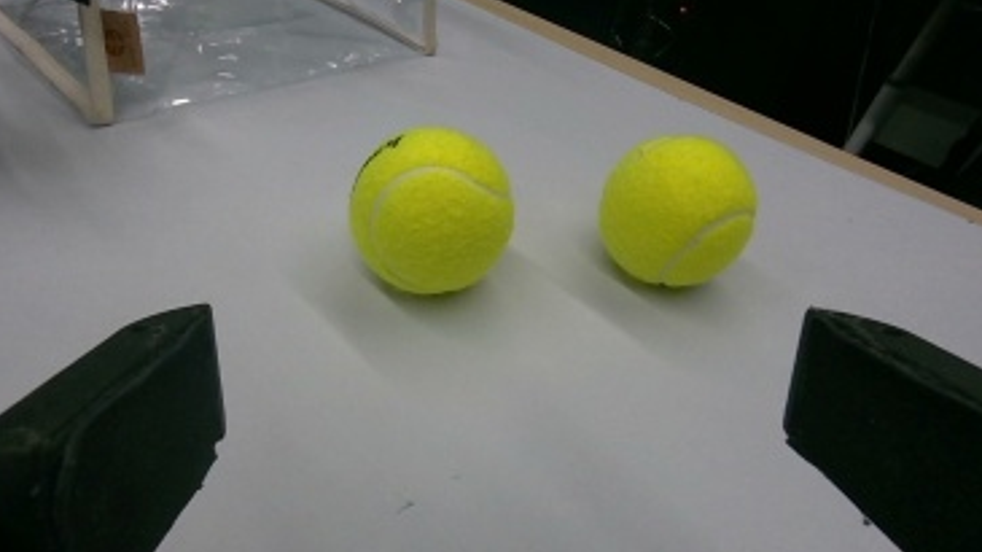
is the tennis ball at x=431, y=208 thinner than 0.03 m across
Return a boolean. False
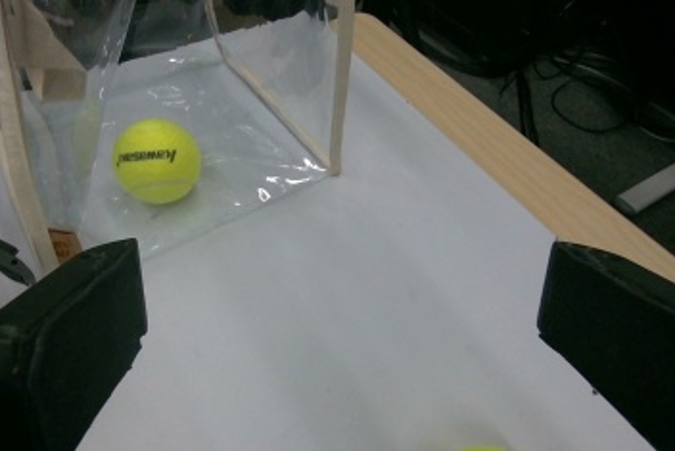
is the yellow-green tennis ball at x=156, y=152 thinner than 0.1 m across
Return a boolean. True
